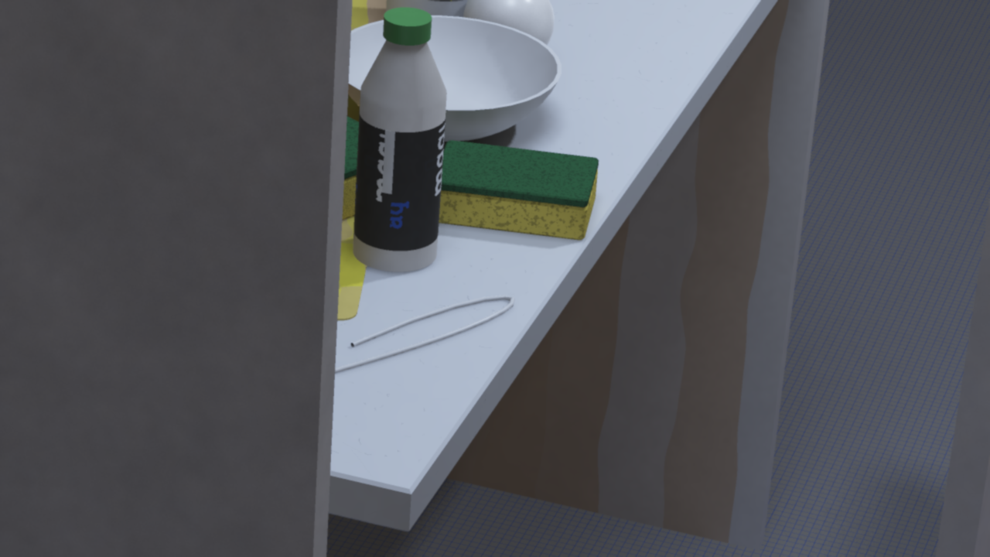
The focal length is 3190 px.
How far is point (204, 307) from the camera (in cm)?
157.2
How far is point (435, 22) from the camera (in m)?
2.30
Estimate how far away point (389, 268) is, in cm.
203.8
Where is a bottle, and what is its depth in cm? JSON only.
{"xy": [400, 149], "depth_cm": 199.9}
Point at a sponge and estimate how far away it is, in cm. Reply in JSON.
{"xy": [517, 189], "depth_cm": 208.9}
